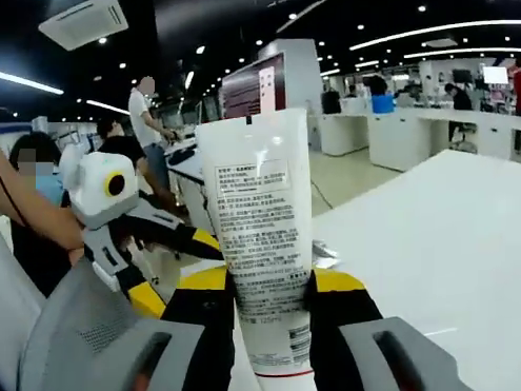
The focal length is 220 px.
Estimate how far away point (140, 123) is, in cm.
211.2
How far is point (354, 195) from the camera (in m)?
2.290
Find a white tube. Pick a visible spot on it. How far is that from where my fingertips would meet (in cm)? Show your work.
Where the fingertips would meet: at (290, 262), depth: about 12.8 cm
White tube: at (254, 157), depth: about 8.6 cm
Forward = object depth - fingertip depth = 8.6 - 12.8 = -4.2 cm
Right of the fingertips: about -1.8 cm
Down from the fingertips: about -6.1 cm
Distance = sqrt(forward^2 + right^2 + down^2) = sqrt((-4.2)^2 + (-1.8)^2 + (-6.1)^2) = 7.6 cm
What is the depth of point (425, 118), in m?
2.089
